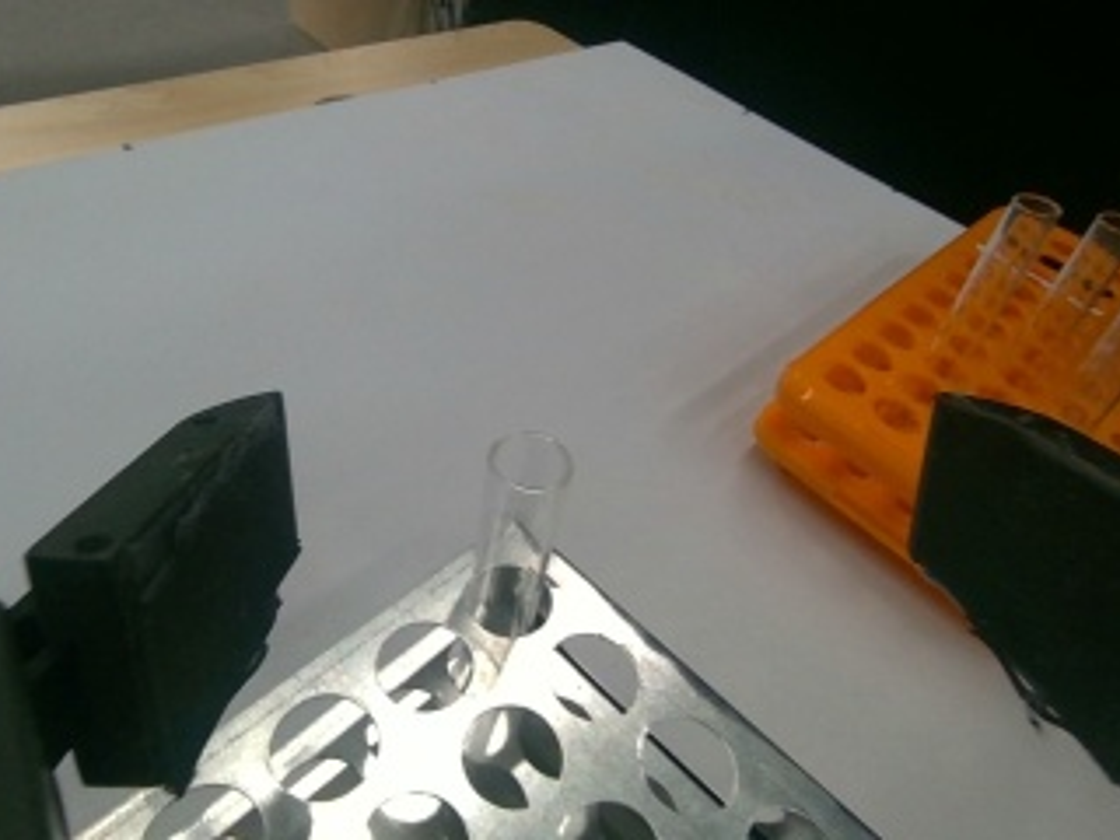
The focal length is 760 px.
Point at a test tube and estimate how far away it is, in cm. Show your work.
Location: (502, 603)
Edge pixels: (477, 541), (549, 556)
Size in pixels = sqrt((549 - 477)**2 + (556 - 541)**2) = 74 px
True size ~ 1.4 cm
Depth = focal length * true size / size in pixels = 760 * 1.4 / 74 = 14.4 cm
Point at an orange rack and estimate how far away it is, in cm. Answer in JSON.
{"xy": [841, 421], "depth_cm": 26.1}
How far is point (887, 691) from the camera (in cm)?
24.2
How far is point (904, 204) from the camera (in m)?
0.494
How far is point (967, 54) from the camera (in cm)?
93.3
